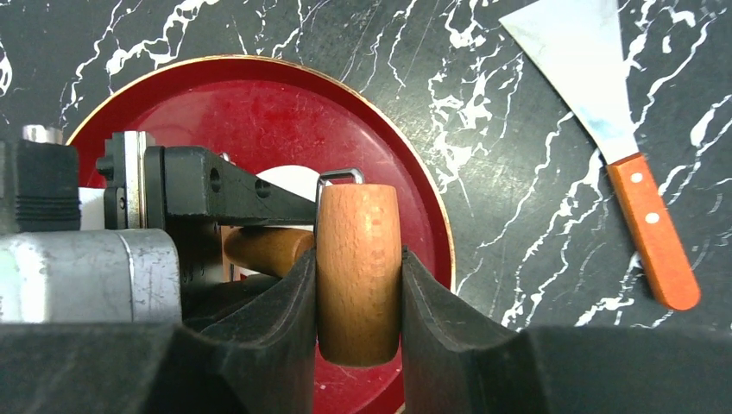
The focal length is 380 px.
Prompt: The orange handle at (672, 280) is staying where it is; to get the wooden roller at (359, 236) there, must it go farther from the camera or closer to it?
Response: farther

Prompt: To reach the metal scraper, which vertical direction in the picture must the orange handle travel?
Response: up

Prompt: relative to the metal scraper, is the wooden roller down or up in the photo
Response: down

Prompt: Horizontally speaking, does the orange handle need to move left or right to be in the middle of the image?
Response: left

